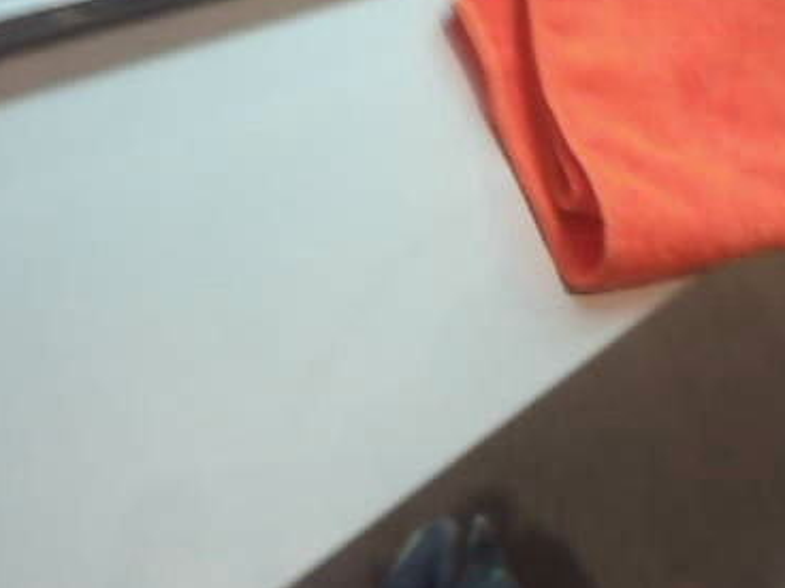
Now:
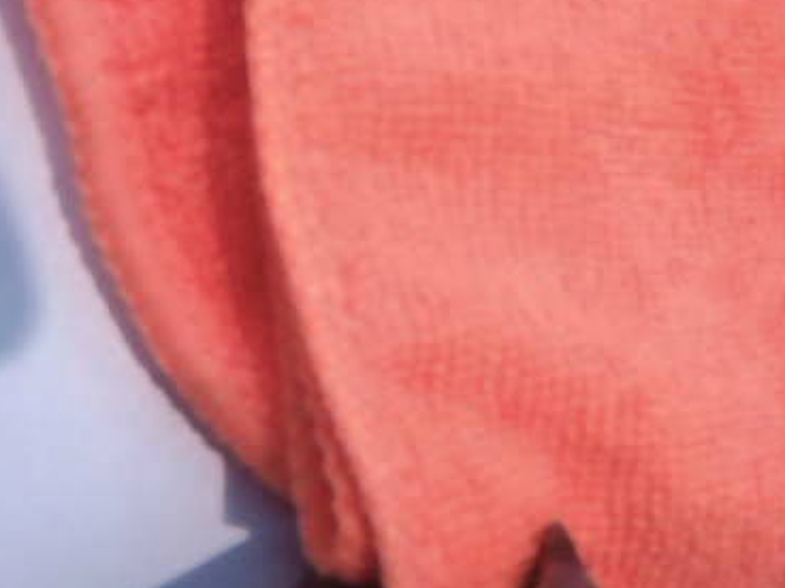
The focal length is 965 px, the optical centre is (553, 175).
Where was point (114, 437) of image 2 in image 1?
[509, 186]
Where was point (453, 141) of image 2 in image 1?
[602, 83]
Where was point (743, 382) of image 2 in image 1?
[722, 169]
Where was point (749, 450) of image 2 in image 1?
[729, 188]
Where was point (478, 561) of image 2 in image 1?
[642, 200]
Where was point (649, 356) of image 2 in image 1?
[684, 154]
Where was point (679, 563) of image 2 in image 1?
[711, 218]
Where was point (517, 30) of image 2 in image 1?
[614, 49]
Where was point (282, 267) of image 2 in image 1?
[560, 117]
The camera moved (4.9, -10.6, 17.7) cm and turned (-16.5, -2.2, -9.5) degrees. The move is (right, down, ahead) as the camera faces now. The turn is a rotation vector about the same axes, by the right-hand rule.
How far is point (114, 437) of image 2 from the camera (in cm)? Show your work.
In image 1: (509, 186)
Lens distortion: small
Without the rotation = (509, 186) rotated by (16.5, 2.2, 9.5) degrees = (568, -102)
Parallax in y = -102 - 437 = -539 px
Pixels from centre = -102 - 175 = -277 px
Depth = (focal length × move down - pixels from centre × move ahead) / parallax = (965 × (-10.6) - (-277) × 17.7) / (-539) = (-10229 - (-4902.9)) / (-539) = -5326.1 / (-539) = 9.9 cm
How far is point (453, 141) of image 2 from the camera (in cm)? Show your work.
In image 1: (602, 83)
Lens distortion: small
Without the rotation = (602, 83) rotated by (16.5, 2.2, 9.5) degrees = (684, -200)
Parallax in y = -200 - 141 = -341 px
Pixels from centre = -200 - 175 = -375 px
Depth = (focal length × move down - pixels from centre × move ahead) / parallax = (965 × (-10.6) - (-375) × 17.7) / (-341) = (-10229 - (-6637.5)) / (-341) = -3591.5 / (-341) = 10.5 cm
